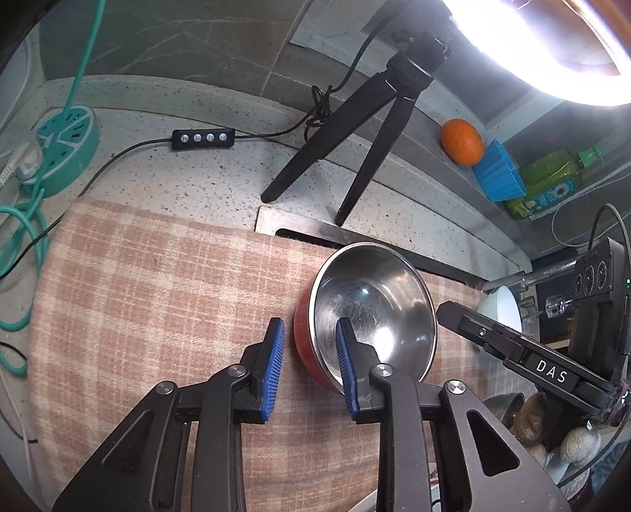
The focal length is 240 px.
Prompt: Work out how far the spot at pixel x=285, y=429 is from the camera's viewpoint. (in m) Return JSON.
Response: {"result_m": 0.148}

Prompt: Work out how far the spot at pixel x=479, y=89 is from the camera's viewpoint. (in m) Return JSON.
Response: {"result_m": 0.259}

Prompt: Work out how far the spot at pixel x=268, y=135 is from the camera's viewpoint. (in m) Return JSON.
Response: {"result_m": 0.252}

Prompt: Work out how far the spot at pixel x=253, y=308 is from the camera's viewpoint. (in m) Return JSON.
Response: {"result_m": 0.171}

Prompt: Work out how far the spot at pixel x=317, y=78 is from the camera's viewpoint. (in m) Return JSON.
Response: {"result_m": 0.218}

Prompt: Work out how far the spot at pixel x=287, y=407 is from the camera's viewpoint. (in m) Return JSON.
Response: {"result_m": 0.155}

